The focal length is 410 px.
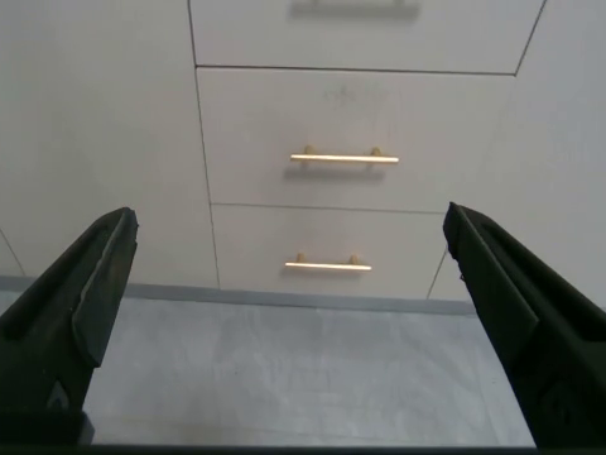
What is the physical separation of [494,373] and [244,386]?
48.3cm

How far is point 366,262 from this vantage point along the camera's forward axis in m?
0.785

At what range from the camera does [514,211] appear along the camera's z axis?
717 millimetres

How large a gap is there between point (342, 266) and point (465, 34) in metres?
0.413

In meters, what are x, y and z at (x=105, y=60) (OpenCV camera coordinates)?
(-0.258, -0.219, 0.513)

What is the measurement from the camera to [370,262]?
78.6 cm

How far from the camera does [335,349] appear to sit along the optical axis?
32.80 inches

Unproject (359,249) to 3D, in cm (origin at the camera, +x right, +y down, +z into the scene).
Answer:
(9.9, 4.0, 76.1)

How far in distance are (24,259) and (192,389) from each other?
1.363 ft

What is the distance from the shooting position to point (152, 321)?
84.0 cm

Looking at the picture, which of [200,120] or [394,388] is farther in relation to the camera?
[394,388]

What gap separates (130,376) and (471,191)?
2.264 feet

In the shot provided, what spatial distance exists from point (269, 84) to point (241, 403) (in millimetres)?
555

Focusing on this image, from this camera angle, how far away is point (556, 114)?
598mm

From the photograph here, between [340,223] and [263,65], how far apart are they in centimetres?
29.8

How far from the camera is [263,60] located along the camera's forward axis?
1.722 feet

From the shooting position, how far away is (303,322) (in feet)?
2.854

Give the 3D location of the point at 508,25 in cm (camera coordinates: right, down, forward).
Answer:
(24.3, -24.0, 51.4)

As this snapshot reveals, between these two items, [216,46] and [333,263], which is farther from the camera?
[333,263]

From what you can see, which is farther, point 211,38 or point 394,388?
point 394,388

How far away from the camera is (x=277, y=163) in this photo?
62.8 centimetres
